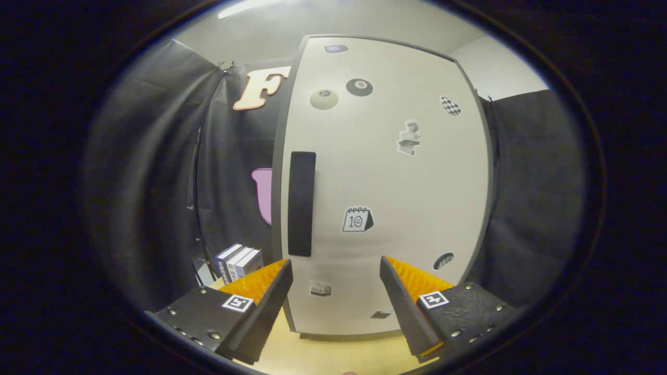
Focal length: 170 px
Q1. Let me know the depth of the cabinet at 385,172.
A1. 21.1cm.

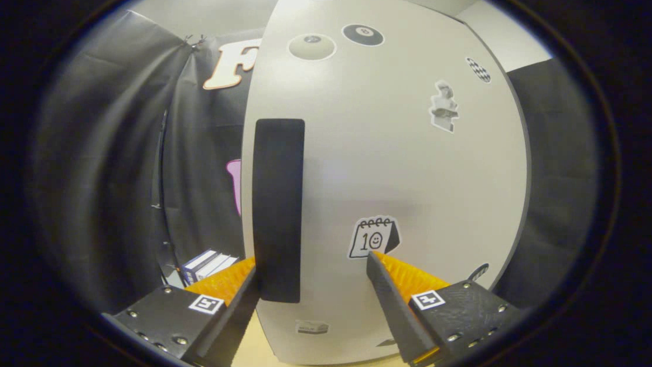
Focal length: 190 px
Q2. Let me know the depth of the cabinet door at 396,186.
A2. 14.5cm.

